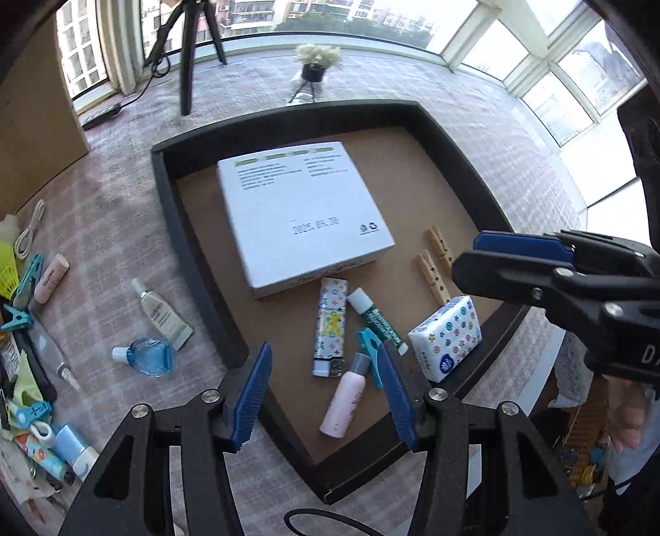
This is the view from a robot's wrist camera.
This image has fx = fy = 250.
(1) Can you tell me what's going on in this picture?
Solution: Black robot grippers with blue pads reach over a dark-rimmed tray holding a white box and small items, on a checked cloth near large windows.
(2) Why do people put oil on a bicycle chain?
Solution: Oil reduces friction and wear and helps keep the chain from rusting.
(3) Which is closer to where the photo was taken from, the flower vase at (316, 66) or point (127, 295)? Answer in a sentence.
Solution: Between the flower vase at (316, 66) and point (127, 295), the one closer to the camera is point (127, 295).
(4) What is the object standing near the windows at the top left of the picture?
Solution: It's a black tripod, with only its legs in view.
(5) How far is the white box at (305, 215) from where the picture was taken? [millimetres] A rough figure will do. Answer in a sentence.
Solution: The distance between the lens and the white box at (305, 215) is 174 millimetres.
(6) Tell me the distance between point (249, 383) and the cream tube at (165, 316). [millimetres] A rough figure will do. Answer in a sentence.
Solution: distance from point (249, 383) to the cream tube at (165, 316) is roughly 117 millimetres
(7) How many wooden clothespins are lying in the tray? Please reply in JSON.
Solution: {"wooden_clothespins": 2}
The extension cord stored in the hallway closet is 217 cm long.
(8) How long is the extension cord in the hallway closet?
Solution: 217 cm
